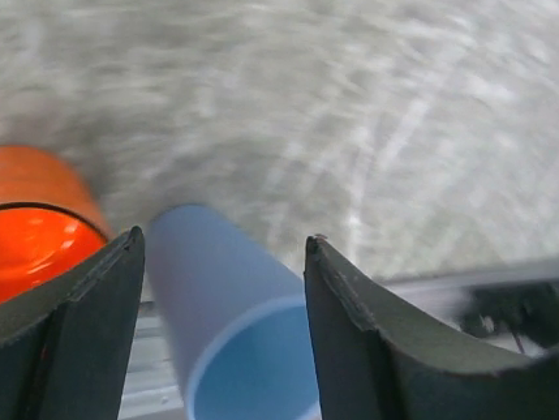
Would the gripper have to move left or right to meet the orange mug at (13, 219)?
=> left
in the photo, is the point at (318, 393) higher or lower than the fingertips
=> lower
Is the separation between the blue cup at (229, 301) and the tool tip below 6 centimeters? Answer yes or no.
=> no
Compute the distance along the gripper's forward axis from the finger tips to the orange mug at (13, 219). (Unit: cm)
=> 8.0
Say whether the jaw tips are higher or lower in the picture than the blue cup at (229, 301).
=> higher
